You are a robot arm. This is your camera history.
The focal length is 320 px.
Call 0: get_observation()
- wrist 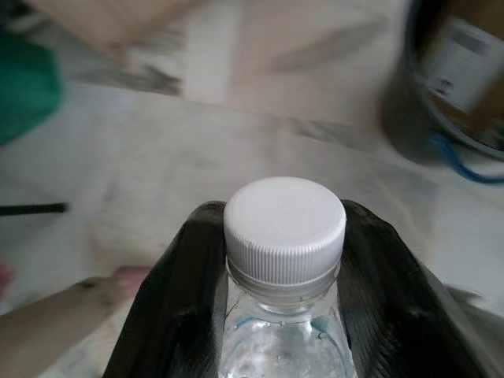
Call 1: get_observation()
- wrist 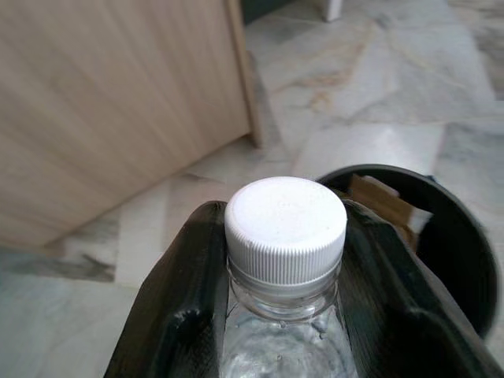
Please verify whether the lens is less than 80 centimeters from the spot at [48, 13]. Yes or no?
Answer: yes
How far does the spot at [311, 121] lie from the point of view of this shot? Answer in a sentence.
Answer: Along the camera's viewing axis, the spot at [311, 121] is 85.4 centimeters out.
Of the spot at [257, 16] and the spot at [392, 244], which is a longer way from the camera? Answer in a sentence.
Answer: Measured from the camera, the farther of the spot at [257, 16] and the spot at [392, 244] is the spot at [257, 16].
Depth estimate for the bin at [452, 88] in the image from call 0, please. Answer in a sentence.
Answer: The z-distance from the camera to the bin at [452, 88] in the image from call 0 is 50.0 centimeters.
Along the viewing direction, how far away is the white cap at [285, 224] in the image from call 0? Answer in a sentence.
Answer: The white cap at [285, 224] in the image from call 0 lies at roughly 7.0 centimeters from the camera.
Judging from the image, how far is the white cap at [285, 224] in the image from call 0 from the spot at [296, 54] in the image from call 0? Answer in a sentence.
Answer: Between the white cap at [285, 224] in the image from call 0 and the spot at [296, 54] in the image from call 0, the distance is 78.7 centimeters.
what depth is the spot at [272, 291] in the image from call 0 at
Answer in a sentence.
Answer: The distance between the camera and the spot at [272, 291] in the image from call 0 comes out to 7.1 centimeters.
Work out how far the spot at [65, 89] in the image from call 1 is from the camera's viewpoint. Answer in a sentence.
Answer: The camera sees the spot at [65, 89] in the image from call 1 at a depth of 41.8 centimeters.
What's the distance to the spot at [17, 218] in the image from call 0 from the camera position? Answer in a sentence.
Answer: The distance from the camera to the spot at [17, 218] in the image from call 0 is 84.5 centimeters.
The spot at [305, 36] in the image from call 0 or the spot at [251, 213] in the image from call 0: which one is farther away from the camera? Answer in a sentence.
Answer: When the spot at [305, 36] in the image from call 0 and the spot at [251, 213] in the image from call 0 are compared by camera distance, the farther is the spot at [305, 36] in the image from call 0.
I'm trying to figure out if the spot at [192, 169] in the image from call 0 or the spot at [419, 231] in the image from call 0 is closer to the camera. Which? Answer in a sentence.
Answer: Comparing how far the spot at [192, 169] in the image from call 0 and the spot at [419, 231] in the image from call 0 are from the camera, the nearer is the spot at [419, 231] in the image from call 0.
